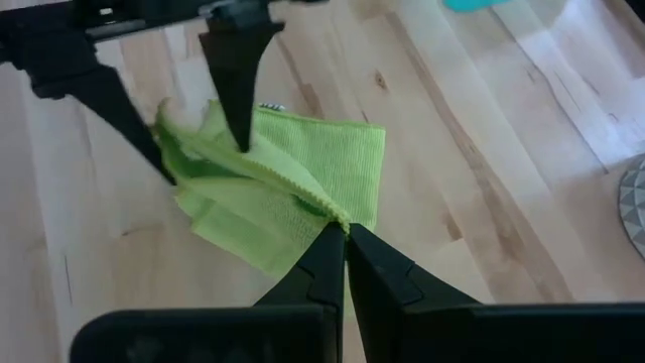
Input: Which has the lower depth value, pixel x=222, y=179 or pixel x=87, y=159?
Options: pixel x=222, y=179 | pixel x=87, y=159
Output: pixel x=222, y=179
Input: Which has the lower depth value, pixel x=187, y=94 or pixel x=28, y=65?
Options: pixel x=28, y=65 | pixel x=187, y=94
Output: pixel x=28, y=65
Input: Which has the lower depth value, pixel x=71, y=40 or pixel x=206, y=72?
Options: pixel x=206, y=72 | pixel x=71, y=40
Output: pixel x=71, y=40
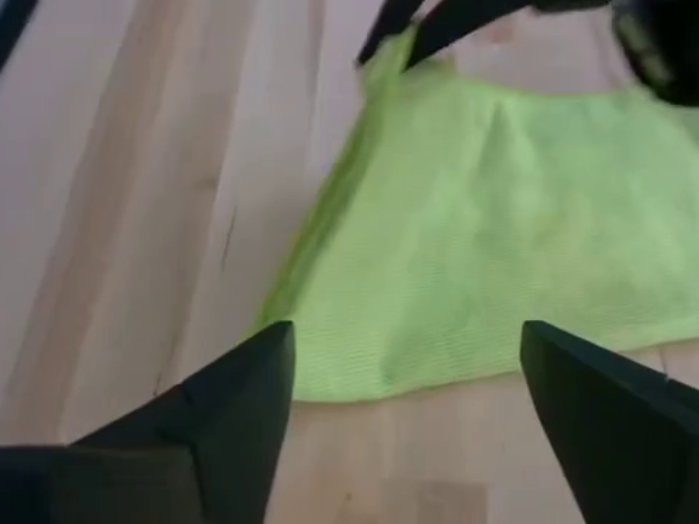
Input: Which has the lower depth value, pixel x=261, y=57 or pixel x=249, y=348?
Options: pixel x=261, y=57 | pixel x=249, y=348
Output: pixel x=249, y=348
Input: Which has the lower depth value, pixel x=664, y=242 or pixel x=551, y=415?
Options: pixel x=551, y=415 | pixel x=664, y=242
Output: pixel x=551, y=415
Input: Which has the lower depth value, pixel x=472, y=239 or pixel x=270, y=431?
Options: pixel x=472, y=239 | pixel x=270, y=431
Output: pixel x=270, y=431
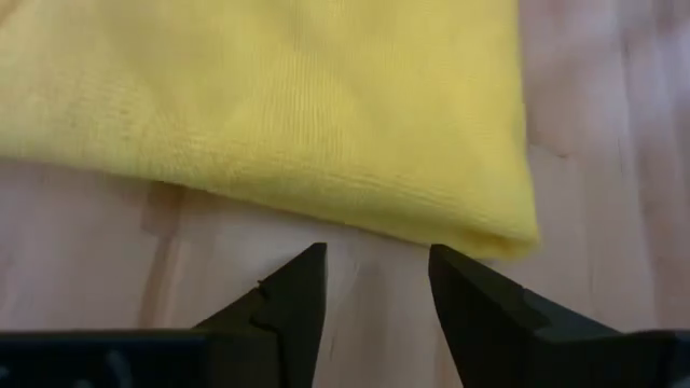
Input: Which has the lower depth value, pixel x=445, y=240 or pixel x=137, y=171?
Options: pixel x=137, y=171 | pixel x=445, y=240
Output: pixel x=137, y=171
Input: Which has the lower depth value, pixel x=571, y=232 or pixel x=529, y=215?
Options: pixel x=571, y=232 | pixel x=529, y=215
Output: pixel x=529, y=215
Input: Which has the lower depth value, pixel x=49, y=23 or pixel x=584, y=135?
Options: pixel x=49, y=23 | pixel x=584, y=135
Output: pixel x=49, y=23
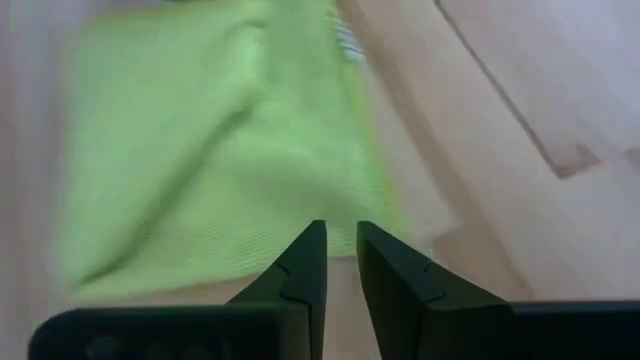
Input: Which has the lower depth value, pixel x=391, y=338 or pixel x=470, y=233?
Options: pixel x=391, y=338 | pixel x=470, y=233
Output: pixel x=391, y=338
